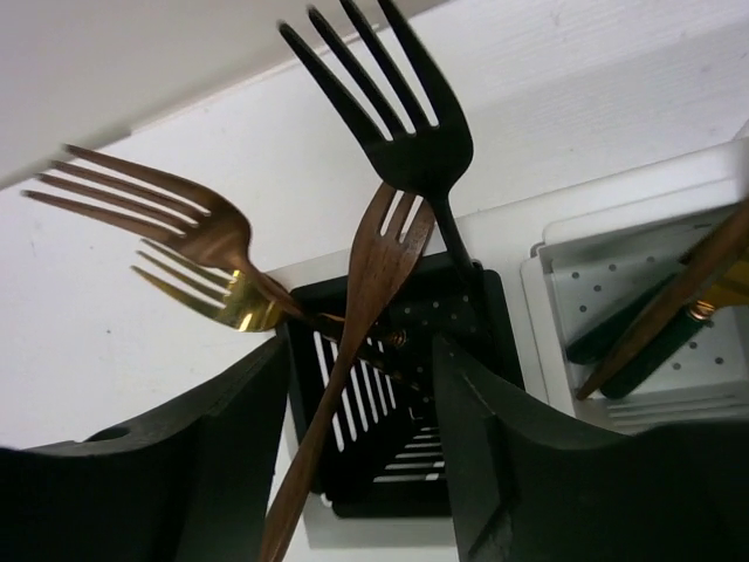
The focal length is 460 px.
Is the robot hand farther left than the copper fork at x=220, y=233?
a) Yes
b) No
b
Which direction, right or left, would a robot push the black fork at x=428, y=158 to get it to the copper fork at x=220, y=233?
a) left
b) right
a
